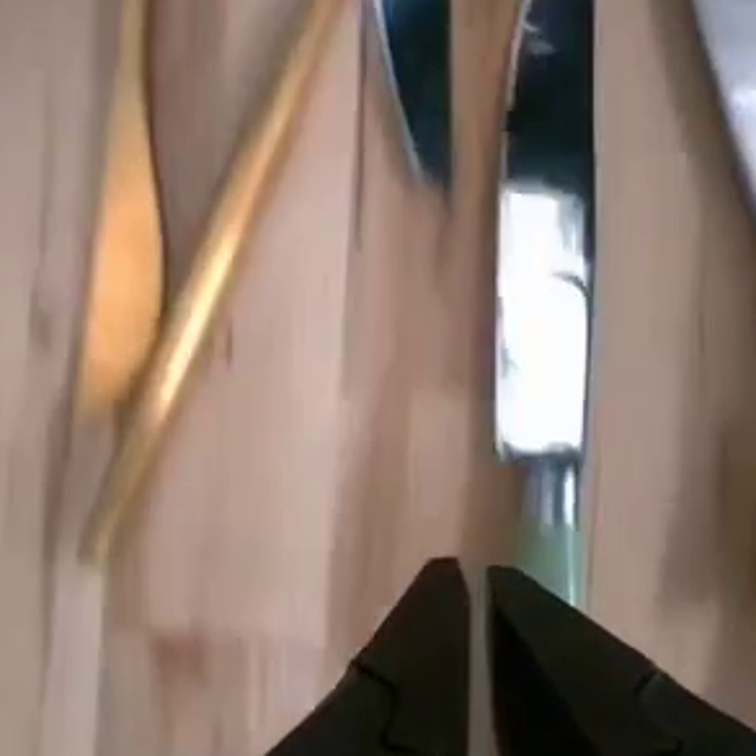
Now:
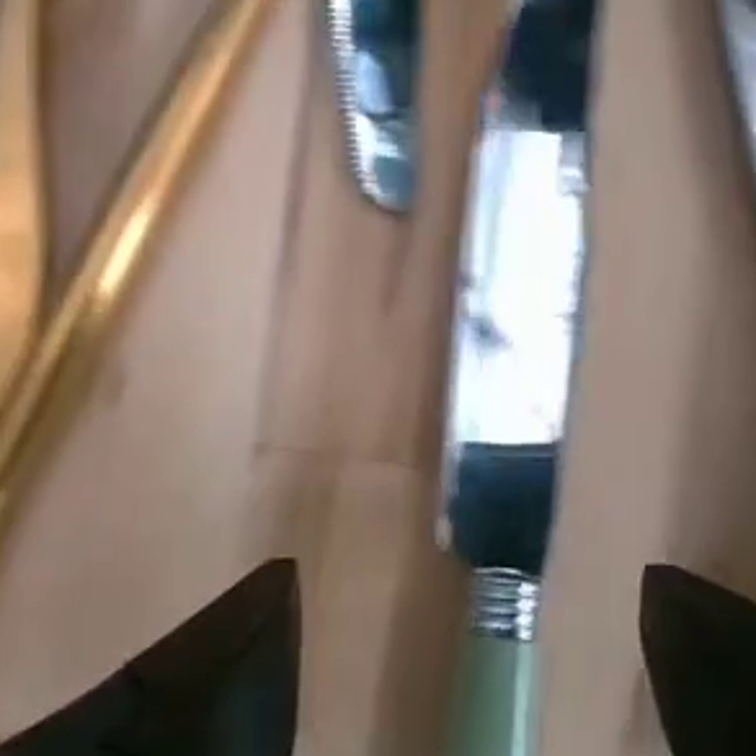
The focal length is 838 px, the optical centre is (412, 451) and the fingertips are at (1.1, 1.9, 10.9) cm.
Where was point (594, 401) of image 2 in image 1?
[614, 323]
